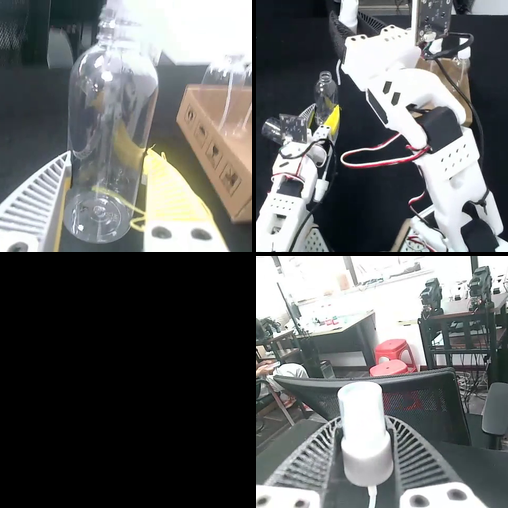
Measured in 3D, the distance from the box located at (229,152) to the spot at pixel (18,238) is 223 millimetres.
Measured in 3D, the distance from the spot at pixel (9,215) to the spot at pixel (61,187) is 25 millimetres.
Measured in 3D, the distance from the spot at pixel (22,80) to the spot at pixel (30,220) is 404 millimetres.
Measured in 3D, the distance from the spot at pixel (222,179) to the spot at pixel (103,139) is 189 millimetres.
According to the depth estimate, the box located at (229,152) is 247 millimetres from the camera.
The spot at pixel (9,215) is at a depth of 82 millimetres.
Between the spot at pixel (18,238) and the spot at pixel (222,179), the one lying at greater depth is the spot at pixel (222,179).
